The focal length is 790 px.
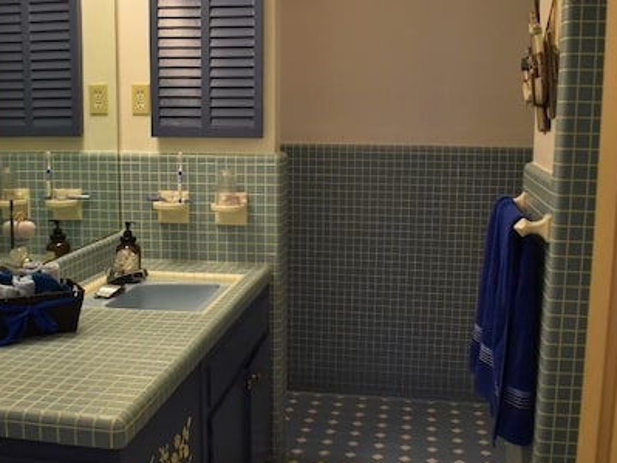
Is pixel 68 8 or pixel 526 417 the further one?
pixel 68 8

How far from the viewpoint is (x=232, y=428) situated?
96.2 inches

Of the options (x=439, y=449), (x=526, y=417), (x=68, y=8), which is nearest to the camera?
(x=526, y=417)

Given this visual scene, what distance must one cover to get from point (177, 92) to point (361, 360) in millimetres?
1710

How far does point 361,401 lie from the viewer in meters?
3.86

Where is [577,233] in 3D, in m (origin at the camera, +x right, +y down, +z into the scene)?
(0.61, 0.00, 1.82)

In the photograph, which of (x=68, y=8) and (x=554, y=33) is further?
(x=68, y=8)

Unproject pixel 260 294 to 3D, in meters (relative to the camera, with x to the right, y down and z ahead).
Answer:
(-0.17, 0.22, 2.78)

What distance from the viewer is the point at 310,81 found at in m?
3.75

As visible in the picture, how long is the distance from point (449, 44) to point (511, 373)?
1984 mm

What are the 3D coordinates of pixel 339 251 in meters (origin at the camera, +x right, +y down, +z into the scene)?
(0.15, 0.10, 3.83)

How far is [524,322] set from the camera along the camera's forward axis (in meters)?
2.08

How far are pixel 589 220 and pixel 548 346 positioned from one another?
310 mm

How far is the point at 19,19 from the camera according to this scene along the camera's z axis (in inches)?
93.8

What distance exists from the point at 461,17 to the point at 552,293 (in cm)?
209

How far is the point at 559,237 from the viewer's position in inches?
72.0

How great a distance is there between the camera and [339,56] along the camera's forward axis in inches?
146

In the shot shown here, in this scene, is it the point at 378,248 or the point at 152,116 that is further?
the point at 378,248

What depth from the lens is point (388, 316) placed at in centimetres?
385

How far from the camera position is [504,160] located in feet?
12.0

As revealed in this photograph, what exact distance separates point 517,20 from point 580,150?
202cm

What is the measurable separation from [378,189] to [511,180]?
0.61 m

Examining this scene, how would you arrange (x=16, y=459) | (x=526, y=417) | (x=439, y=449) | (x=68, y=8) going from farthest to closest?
(x=439, y=449) → (x=68, y=8) → (x=526, y=417) → (x=16, y=459)
